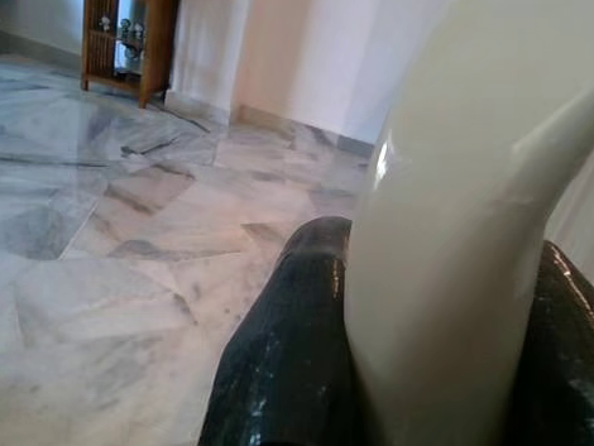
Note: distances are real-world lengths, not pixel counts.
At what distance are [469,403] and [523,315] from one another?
0.039 feet

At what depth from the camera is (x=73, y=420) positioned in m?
0.916

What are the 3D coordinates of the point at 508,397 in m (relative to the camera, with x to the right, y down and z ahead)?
(0.025, 0.020, 0.058)

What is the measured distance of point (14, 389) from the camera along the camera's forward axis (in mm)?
946

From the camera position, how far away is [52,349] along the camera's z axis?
1.044 metres

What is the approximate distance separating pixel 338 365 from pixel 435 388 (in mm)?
11

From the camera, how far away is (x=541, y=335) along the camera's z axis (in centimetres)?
5.8

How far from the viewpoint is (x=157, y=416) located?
0.955m

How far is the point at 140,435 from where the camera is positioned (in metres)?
0.913

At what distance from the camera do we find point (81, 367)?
1020 millimetres

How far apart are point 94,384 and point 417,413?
3.444ft

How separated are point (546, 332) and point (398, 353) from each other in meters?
0.019

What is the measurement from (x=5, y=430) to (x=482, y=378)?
3.353 feet

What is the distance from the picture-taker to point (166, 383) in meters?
1.024

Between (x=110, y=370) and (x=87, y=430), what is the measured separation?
0.139 metres

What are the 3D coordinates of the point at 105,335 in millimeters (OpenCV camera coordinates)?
(-404, 239, 1109)

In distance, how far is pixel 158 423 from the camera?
37.00 inches

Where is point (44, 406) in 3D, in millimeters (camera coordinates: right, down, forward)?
(-444, 324, 927)
